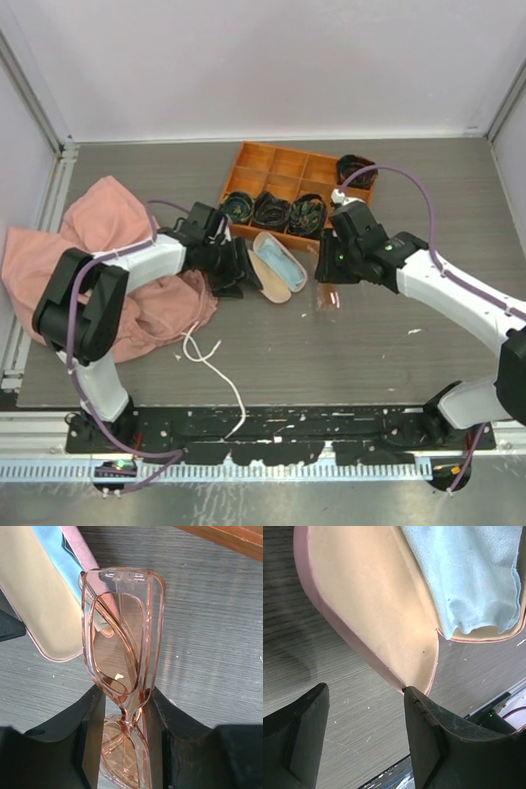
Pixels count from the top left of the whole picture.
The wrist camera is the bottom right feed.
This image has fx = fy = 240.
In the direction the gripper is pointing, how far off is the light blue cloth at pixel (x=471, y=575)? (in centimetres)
Close to 5.5 centimetres.
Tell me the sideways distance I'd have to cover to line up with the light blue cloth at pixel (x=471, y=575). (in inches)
For the light blue cloth at pixel (x=471, y=575): 2.6 inches to the right.
